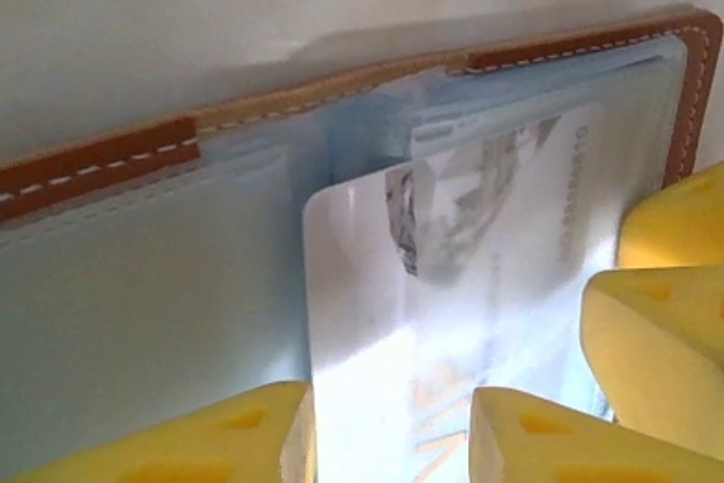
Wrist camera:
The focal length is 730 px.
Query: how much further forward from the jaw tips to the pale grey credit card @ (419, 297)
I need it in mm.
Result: 16 mm.
